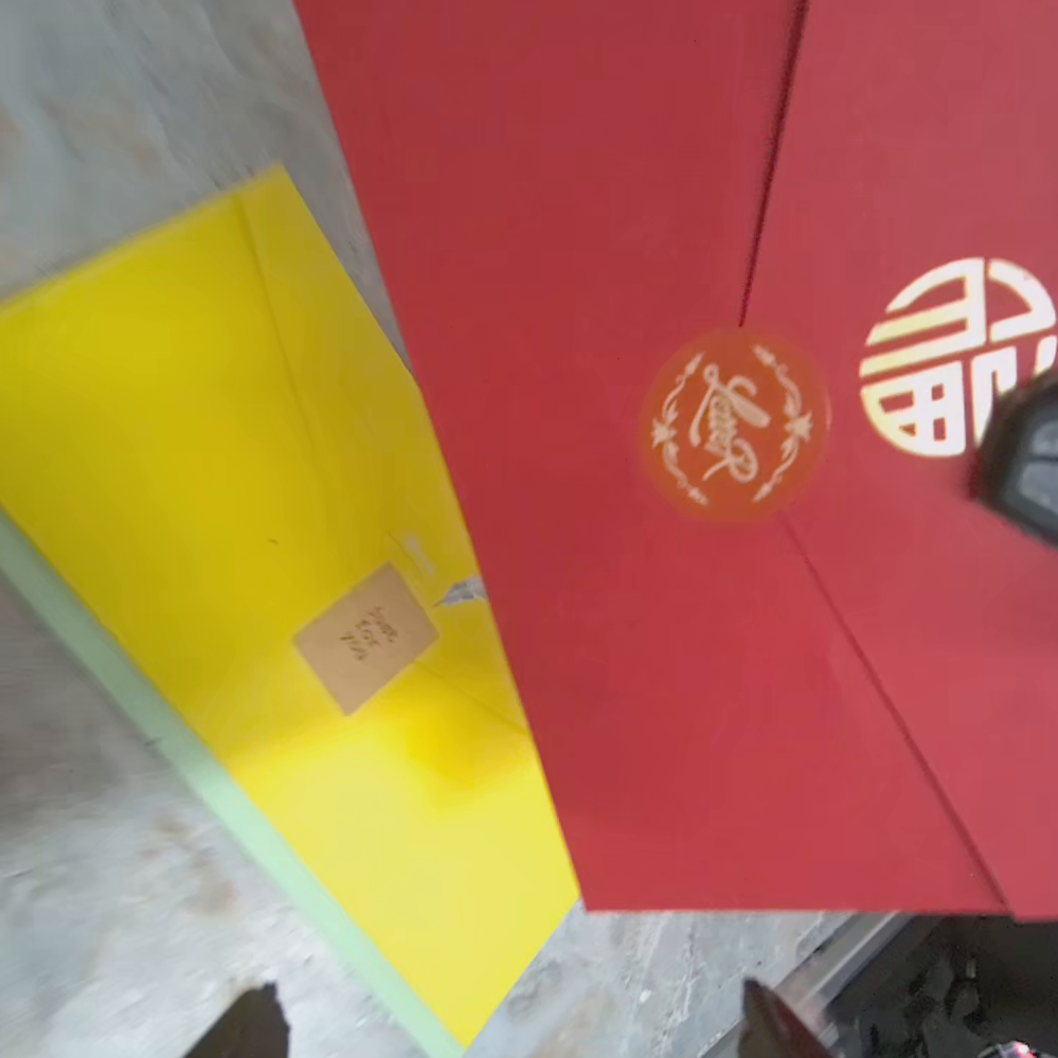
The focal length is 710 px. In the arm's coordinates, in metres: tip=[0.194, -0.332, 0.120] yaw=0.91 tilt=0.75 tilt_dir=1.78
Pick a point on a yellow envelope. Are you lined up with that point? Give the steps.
Yellow envelope: at (177, 410)
Spot straight below the gripper: (298, 838)
Error right in the picture ≈ -0.034 m
Error up in the picture ≈ 0.103 m
Picture right, in the arm's axes = (cos(yaw), sin(yaw)) = (cos(0.91), sin(0.91)) = (0.614, 0.790)
Picture up, in the arm's axes = (-sin(yaw), cos(yaw)) = (-0.790, 0.614)
Move = error right × picture right + error up × picture up = -0.034 × (0.614, 0.790) + 0.103 × (-0.790, 0.614) = (-0.102, 0.036) m
Goal = tip + move = (0.194, -0.332) + (-0.102, 0.036) = (0.092, -0.296) m
Length of the move = √((-0.102)² + 0.036²) = 0.108 m
Lined up (within 0.02 m)? 0.108 ≥ 0.02, so no
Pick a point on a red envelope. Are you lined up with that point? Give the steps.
Red envelope: at (841, 149)
Spot straight below the gripper: (298, 838)
Error right in the picture ≈ 0.034 m
Error up in the picture ≈ 0.108 m
Picture right, in the arm's axes = (cos(yaw), sin(yaw)) = (cos(0.91), sin(0.91)) = (0.614, 0.790)
Picture up, in the arm's axes = (-sin(yaw), cos(yaw)) = (-0.790, 0.614)
Move = error right × picture right + error up × picture up = 0.034 × (0.614, 0.790) + 0.108 × (-0.790, 0.614) = (-0.064, 0.093) m
Goal = tip + move = (0.194, -0.332) + (-0.064, 0.093) = (0.130, -0.239) m
Length of the move = √((-0.064)² + 0.093²) = 0.113 m
Lined up (within 0.02 m)? 0.113 ≥ 0.02, so no
